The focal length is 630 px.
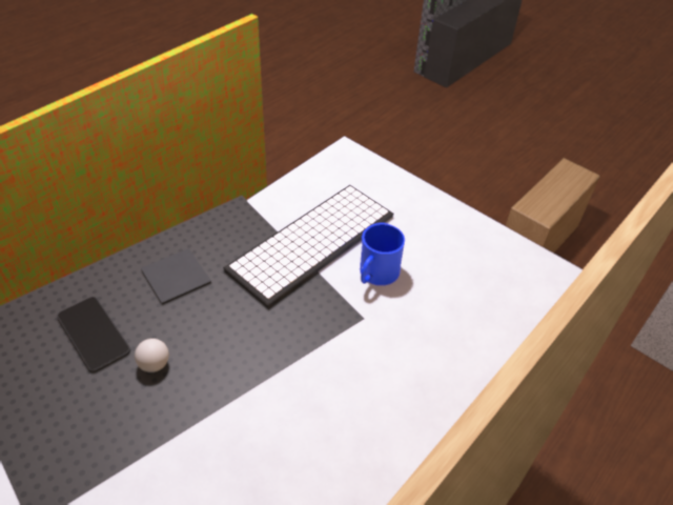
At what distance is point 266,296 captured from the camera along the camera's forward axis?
1.167 metres

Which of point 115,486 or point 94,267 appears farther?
point 94,267

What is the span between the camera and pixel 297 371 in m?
1.078

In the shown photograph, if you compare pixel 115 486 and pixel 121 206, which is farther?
pixel 121 206

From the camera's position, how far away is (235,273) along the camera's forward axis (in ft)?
3.960

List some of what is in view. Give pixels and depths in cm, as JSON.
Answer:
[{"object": "mug", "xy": [381, 263], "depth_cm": 117.2}, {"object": "ball", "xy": [151, 355], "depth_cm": 103.1}, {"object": "keyboard", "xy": [306, 245], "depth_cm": 126.0}, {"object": "tile", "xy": [176, 276], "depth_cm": 120.5}]

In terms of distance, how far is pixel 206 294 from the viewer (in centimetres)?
118.7

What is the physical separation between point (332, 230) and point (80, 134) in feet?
1.864

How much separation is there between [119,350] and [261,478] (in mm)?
339

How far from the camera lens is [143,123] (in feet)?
4.713

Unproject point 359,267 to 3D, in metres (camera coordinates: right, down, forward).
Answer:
(0.045, 0.030, 1.248)

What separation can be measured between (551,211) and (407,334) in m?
1.367

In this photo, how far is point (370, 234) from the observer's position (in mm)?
1214

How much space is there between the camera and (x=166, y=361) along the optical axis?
1055 mm

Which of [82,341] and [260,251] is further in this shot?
[260,251]

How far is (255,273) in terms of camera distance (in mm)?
1205

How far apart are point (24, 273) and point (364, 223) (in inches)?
29.95

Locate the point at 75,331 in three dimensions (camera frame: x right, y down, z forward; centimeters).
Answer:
(-45.9, 13.9, 110.7)
